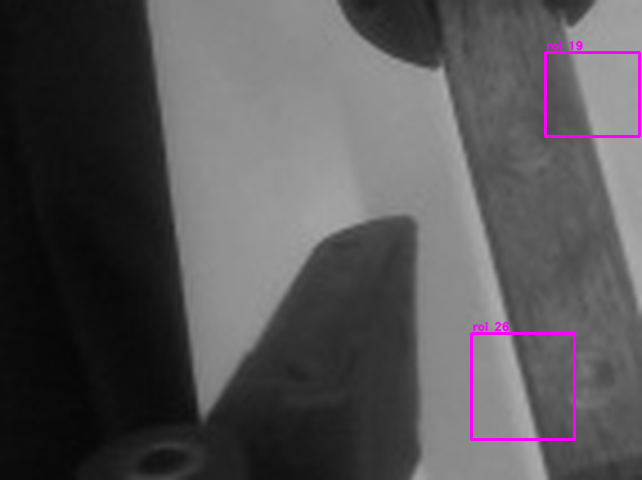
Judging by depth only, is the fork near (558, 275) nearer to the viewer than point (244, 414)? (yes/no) no
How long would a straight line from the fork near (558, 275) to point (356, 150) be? ~7.7 cm
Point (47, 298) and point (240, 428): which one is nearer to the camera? That's point (240, 428).
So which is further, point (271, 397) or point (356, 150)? Point (356, 150), by depth.
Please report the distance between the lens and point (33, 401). Somewhere near 20.9 cm.
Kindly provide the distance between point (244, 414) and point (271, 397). ~0.2 cm
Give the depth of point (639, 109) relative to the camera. 16.2 cm from the camera.
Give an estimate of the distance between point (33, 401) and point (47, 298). ~2.3 cm
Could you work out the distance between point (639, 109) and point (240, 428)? Looks like 11.2 cm.
